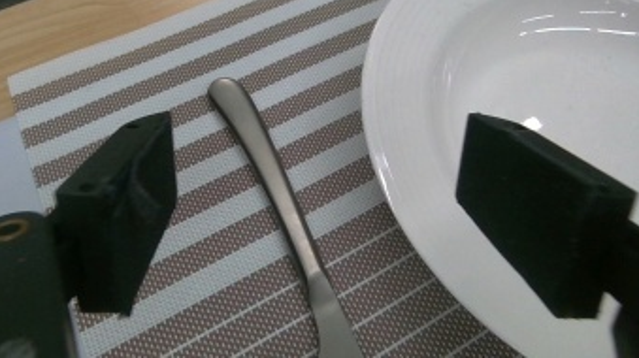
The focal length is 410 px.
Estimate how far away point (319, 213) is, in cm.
18.3
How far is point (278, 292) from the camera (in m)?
0.17
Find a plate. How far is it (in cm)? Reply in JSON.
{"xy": [523, 34], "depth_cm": 20.7}
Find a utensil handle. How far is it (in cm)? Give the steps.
Pixel: (229, 97)
Endpoints: (221, 80), (321, 270)
Size in the image = sqrt((321 - 221)**2 + (270 - 80)**2) = 215 px
Real size ~ 10.4 cm
Distance = focal length * real size / size in the image = 410 * 10.4 / 215 = 19.8 cm
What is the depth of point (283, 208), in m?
0.18
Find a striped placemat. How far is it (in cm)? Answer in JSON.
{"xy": [279, 34], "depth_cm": 22.7}
